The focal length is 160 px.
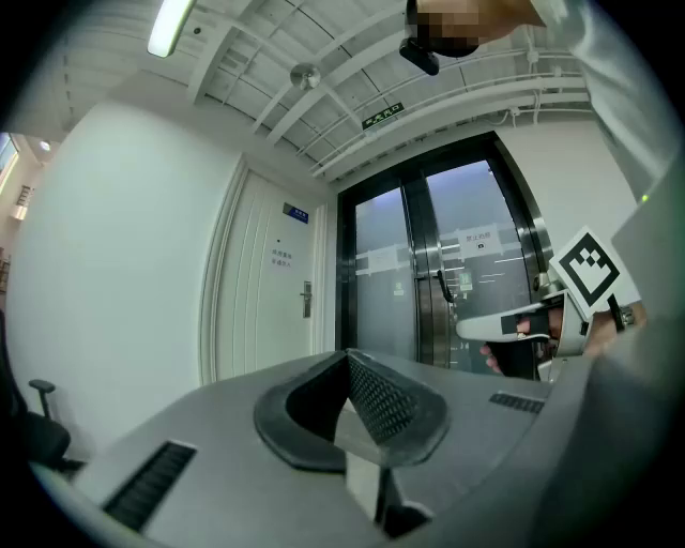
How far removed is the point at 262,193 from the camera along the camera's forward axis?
118.8 cm

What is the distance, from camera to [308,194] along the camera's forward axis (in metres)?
1.561

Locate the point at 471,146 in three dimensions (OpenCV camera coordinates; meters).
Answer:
(1.191, -1.195, 1.039)

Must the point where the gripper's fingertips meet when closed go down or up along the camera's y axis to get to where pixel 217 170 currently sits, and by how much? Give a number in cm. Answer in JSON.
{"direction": "up", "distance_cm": 78.2}

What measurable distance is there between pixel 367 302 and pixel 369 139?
1.539m

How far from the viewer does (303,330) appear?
136.9 centimetres

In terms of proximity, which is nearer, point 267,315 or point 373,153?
point 267,315

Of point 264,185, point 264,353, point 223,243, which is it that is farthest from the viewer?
point 264,185

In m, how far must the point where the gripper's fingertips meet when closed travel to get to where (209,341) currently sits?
1.111

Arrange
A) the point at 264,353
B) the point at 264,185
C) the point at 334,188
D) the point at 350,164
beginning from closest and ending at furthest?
the point at 264,353 < the point at 264,185 < the point at 350,164 < the point at 334,188

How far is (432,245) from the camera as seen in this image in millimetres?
1250

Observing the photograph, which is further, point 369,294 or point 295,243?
point 369,294

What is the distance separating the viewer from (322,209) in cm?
168.6

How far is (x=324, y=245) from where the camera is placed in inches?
64.46

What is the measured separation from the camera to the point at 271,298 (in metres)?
1.179

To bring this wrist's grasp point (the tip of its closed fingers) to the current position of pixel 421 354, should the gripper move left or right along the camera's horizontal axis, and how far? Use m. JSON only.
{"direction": "right", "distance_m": 0.615}

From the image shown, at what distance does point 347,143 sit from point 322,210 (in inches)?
28.38

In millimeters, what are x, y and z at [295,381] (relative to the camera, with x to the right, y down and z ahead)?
(-23, 52, 67)

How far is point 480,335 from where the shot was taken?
0.460 ft

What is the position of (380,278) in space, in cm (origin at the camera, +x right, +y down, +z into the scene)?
(35.2, 5.3, 154.5)

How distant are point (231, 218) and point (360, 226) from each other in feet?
4.253

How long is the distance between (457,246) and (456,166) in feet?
2.667

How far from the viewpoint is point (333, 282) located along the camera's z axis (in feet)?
5.610

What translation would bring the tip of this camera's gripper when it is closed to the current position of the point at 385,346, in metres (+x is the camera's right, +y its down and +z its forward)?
(0.375, 0.619, 1.281)

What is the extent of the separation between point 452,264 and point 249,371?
1.729 metres

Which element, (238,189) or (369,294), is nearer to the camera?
(238,189)

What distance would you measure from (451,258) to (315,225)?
4.293 ft
